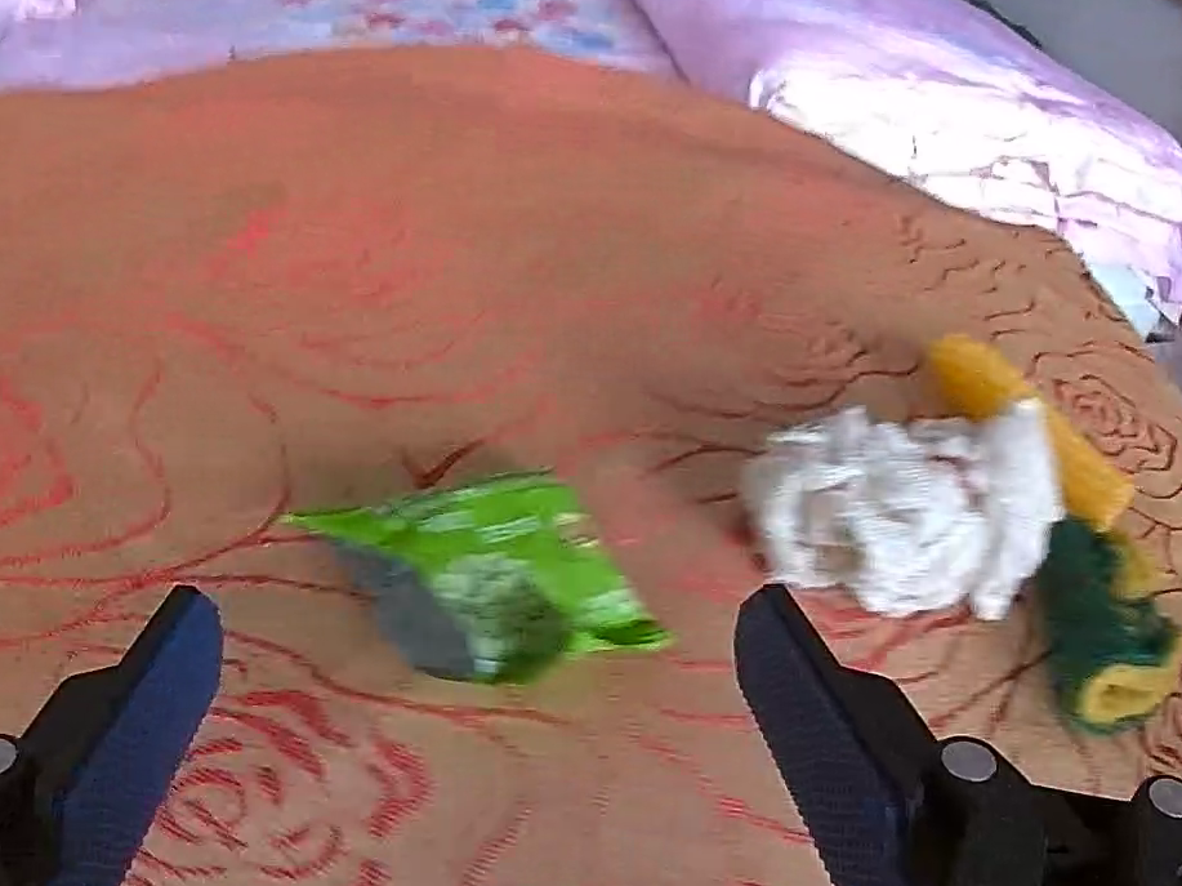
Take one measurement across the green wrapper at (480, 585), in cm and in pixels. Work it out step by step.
Actual span ≈ 3.7 cm
Opposite edges: (463, 487), (498, 681)
Apparent span = sqrt((498 - 463)^2 + (681 - 487)^2) = 197 px
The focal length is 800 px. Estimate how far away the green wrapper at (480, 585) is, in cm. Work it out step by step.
Depth = focal length * actual span / apparent span = 800 * 3.7 / 197 = 15.0 cm
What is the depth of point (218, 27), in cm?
76.9
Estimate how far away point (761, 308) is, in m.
0.26
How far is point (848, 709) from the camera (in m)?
0.08
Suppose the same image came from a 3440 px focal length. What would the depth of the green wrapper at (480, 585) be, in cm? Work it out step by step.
Depth = focal length * actual span / apparent span = 3440 * 3.7 / 197 = 64.6 cm
